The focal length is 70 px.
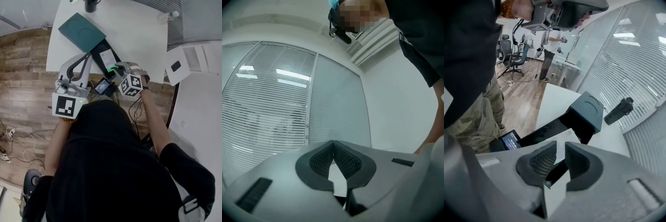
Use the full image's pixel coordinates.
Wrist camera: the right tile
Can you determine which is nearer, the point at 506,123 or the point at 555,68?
the point at 506,123

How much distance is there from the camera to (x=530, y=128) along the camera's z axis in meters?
0.897

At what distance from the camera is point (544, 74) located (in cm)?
170.5

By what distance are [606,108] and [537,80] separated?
71.04 inches

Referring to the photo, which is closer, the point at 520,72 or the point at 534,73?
the point at 520,72

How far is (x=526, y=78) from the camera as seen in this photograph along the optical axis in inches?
64.36

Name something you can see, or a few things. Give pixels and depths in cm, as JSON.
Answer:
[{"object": "white package", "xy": [557, 137], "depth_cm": 18.4}, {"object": "teal container", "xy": [590, 109], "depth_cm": 25.8}]

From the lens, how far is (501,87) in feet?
3.834

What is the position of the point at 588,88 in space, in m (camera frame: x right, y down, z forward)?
(0.538, -0.355, 0.931)

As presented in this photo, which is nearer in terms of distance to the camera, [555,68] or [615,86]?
[615,86]

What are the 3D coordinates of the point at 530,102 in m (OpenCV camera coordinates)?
(-0.458, -0.156, 1.184)

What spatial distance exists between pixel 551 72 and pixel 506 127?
2.477 m

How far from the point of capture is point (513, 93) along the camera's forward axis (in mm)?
1176

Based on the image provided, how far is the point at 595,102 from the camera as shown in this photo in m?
0.319

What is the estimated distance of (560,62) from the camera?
1214 mm

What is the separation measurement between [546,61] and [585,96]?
1.708 m

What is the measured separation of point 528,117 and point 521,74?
1.515m

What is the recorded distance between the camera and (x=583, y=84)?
3.710 ft
